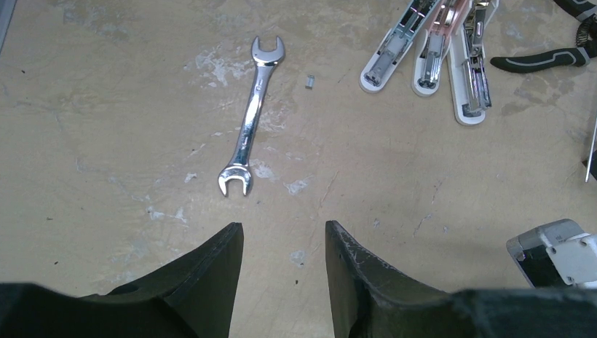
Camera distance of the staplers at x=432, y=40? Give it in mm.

319 millimeters

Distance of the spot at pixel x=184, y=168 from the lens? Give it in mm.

312 millimeters

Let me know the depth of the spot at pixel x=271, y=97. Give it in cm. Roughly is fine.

33 centimeters

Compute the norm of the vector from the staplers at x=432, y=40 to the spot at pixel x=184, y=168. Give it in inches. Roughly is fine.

11 inches

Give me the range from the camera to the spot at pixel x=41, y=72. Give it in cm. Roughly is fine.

32 centimeters

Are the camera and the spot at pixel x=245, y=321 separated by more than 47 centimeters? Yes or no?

No

